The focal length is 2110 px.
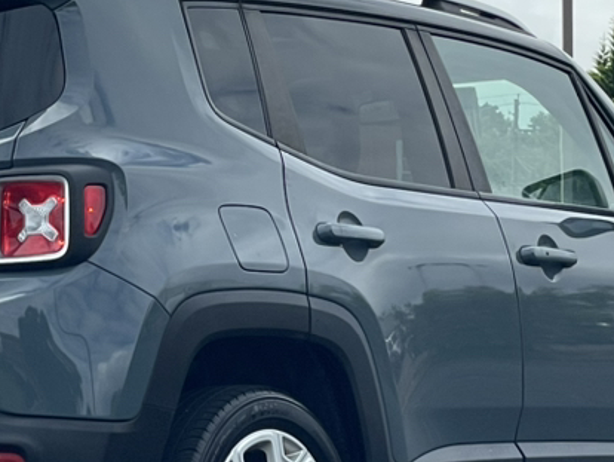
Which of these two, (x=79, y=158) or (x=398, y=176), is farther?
(x=398, y=176)

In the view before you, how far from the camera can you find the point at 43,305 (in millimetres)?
5151

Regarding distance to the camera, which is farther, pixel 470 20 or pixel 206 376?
pixel 470 20

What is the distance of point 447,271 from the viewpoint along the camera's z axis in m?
6.23

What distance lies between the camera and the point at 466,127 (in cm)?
672

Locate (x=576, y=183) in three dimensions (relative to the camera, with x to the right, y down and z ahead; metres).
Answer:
(0.91, -0.16, 7.16)

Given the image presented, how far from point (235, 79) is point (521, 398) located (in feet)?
4.59

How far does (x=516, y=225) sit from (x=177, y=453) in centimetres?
165

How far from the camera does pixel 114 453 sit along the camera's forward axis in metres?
5.21

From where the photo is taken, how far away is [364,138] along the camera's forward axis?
626 cm

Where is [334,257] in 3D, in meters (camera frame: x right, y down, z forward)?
(0.08, 0.07, 5.87)

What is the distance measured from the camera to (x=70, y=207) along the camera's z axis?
5200mm

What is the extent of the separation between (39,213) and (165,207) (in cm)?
35

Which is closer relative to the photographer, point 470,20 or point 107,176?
point 107,176

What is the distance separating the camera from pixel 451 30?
6.89 meters

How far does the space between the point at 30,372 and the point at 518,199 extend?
216 centimetres

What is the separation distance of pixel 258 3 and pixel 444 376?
122 centimetres

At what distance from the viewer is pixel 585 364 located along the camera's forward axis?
22.2 feet

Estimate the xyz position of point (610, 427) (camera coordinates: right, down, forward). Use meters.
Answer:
(0.99, 0.64, 6.88)

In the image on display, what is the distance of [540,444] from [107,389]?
1870 mm

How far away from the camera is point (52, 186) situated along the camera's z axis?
17.2 ft
